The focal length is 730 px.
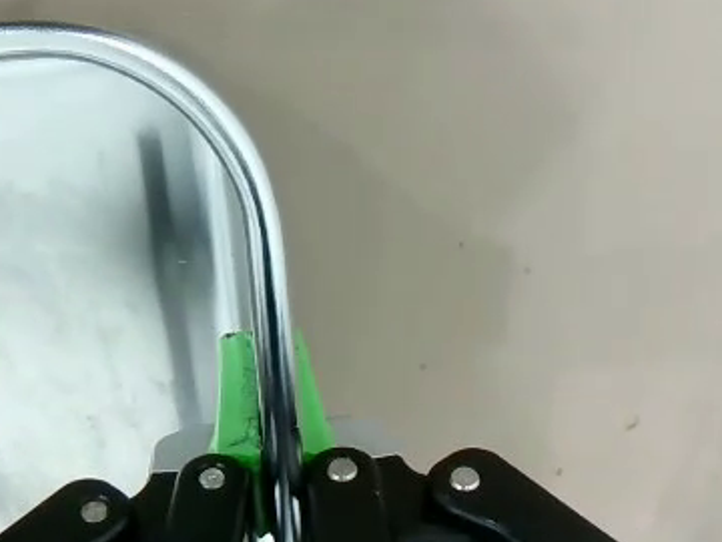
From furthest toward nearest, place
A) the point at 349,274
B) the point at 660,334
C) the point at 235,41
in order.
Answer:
the point at 660,334 → the point at 349,274 → the point at 235,41

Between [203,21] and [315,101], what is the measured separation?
2.9 cm

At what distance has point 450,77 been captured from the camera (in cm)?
15.0

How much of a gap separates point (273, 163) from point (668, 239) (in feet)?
0.332

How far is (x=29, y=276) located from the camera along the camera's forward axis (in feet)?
0.494

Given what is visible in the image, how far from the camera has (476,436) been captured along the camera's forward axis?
0.189m

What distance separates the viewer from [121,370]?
16.4 centimetres

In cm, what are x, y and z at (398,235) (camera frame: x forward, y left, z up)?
(16.2, -0.8, 0.8)

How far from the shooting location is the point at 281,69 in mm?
144

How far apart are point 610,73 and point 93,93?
0.370ft

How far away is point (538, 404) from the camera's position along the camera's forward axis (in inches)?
7.39

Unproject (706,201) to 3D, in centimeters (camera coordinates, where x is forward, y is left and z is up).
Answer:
(17.3, -8.9, 1.7)

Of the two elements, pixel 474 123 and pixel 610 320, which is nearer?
pixel 474 123

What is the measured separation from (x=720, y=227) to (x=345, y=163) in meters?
0.102

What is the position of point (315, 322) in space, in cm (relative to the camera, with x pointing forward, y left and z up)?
(16.7, 1.0, -1.2)

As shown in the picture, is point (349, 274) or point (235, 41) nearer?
point (235, 41)

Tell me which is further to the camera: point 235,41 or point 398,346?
point 398,346

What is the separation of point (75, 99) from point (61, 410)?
7.8 cm

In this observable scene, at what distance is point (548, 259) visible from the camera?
0.171 meters

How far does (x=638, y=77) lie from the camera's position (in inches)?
6.18

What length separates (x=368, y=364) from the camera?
0.174m

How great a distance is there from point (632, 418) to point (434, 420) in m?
0.061

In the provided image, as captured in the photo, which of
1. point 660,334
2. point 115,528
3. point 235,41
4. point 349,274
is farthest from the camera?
point 660,334
